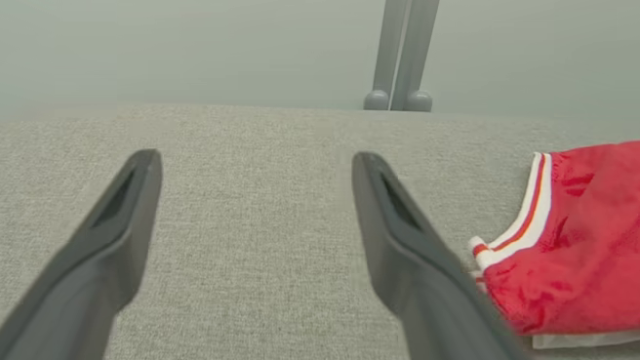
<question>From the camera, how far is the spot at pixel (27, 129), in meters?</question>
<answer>Looks like 0.384 meters.</answer>
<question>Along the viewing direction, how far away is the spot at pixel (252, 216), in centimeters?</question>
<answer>Somewhere near 30.1 centimeters.</answer>
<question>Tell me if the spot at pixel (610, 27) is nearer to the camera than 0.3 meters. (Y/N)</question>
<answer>N.</answer>
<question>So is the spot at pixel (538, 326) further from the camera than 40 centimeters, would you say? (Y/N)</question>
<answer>N.</answer>
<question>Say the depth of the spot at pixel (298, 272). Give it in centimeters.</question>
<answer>Approximately 26.8 centimeters.</answer>
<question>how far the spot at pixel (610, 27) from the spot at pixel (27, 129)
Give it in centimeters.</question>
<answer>It's about 80.4 centimeters.</answer>
